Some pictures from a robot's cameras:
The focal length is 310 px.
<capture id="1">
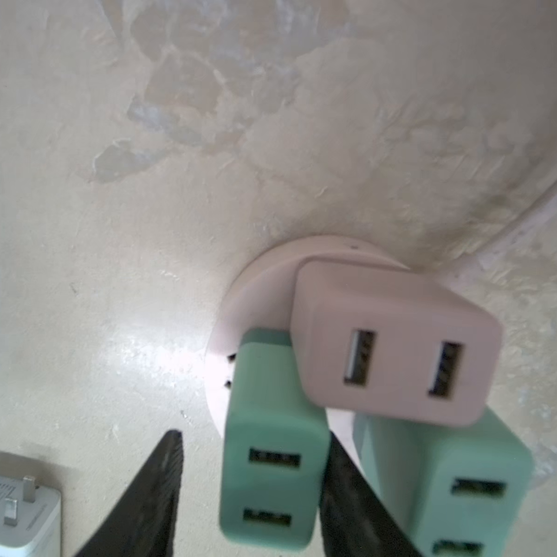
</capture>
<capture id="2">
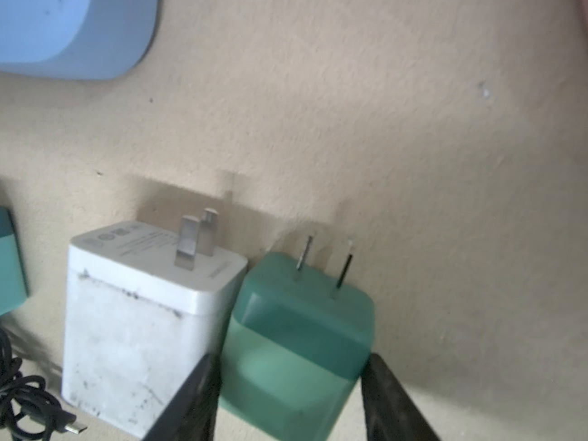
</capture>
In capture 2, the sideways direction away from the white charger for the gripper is right.
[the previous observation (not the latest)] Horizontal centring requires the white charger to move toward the right.
